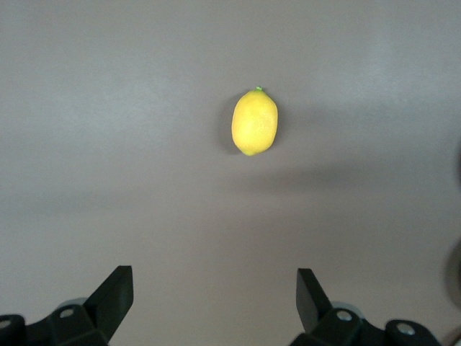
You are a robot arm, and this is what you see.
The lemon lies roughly two hundred forty-eight millimetres from the fingertips.
